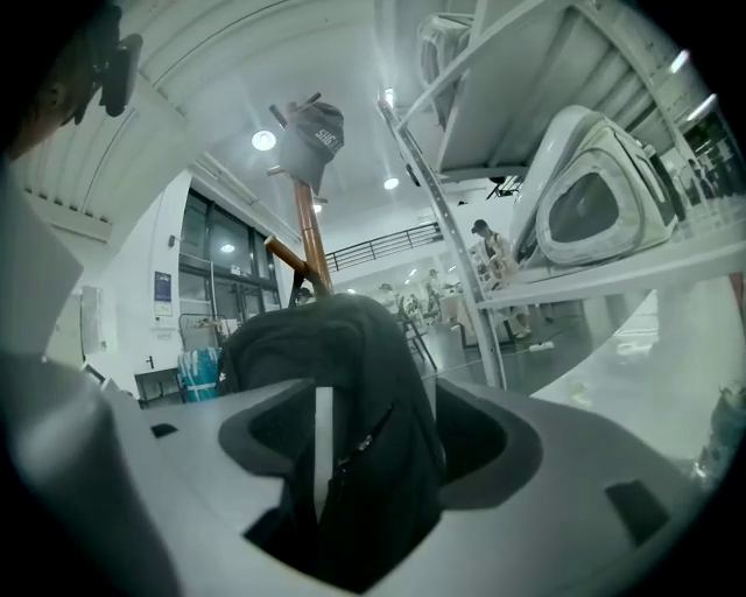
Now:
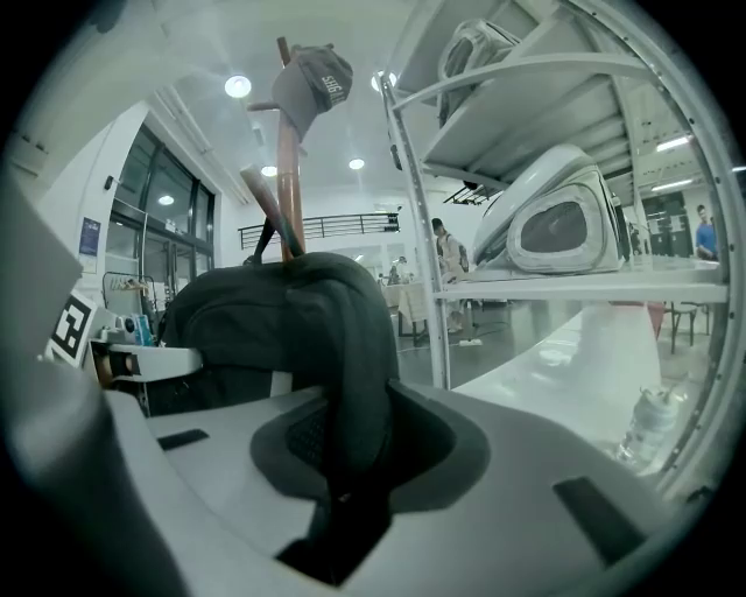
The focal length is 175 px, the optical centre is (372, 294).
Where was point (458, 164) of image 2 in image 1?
[477, 163]
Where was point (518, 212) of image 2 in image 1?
[540, 201]
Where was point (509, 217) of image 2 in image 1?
[534, 208]
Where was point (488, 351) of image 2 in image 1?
[561, 353]
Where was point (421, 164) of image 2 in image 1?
[438, 176]
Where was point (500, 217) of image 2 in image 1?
[526, 210]
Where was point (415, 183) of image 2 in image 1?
[436, 196]
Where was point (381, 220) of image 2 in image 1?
[428, 231]
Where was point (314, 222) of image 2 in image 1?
[363, 246]
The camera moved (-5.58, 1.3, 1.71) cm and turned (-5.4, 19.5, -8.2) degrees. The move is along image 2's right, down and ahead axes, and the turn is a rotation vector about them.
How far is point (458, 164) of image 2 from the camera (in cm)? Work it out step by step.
Match in image 1: (477, 163)
Lens distortion: too large to triangulate
Depth by eye ~ 50.1 cm
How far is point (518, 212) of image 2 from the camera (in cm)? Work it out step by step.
Match in image 1: (540, 201)
Lens distortion: too large to triangulate
Depth by eye ~ 25.9 cm
